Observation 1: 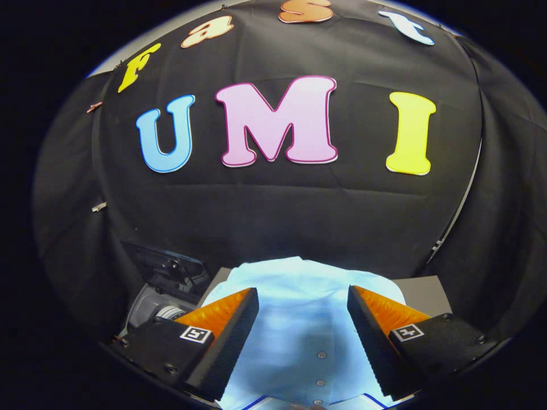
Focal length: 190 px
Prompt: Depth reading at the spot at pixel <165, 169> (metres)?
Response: I'd estimate 0.636 m.

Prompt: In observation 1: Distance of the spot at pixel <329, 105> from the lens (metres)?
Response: Its depth is about 0.413 m.

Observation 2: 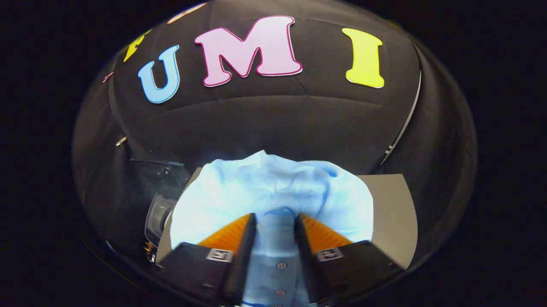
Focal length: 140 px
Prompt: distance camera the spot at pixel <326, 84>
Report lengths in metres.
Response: Estimated at 0.368 m.

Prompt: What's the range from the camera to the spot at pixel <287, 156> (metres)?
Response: About 0.634 m.

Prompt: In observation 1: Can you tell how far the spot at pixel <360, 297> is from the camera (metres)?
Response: I'd say 0.115 m.

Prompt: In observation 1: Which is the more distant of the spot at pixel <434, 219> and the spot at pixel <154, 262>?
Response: Farther: the spot at pixel <434, 219>

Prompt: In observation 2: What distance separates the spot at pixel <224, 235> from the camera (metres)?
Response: Close to 0.092 m.

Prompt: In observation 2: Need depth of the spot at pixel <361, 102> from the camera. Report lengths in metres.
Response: It's 0.390 m away.

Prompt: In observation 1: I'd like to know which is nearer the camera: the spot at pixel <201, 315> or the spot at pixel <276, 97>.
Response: The spot at pixel <201, 315>, by the look of it.

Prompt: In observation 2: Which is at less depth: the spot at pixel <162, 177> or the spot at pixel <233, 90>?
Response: The spot at pixel <162, 177>, I think.

